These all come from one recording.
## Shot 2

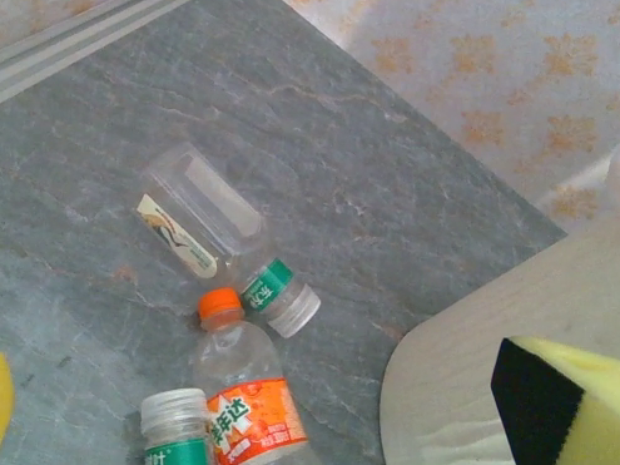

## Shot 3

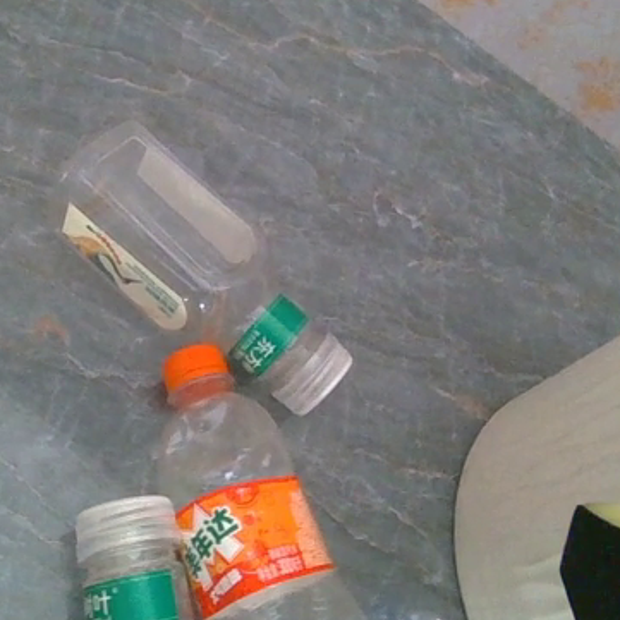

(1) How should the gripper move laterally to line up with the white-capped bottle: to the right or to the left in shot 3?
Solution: left
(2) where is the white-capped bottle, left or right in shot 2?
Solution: left
